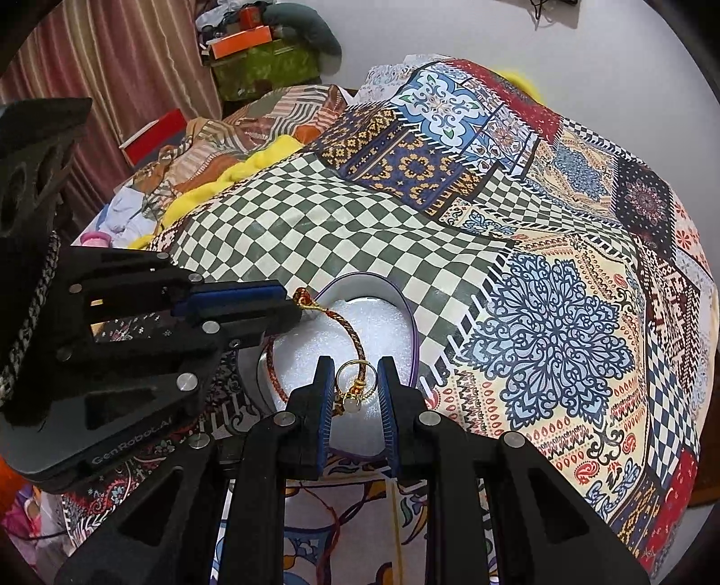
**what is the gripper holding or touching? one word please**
bracelet

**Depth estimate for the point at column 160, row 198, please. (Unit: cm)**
about 52.4cm

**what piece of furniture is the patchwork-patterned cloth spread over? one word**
bed

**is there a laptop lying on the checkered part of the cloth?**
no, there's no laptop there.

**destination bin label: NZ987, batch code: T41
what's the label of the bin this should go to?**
bin NZ987

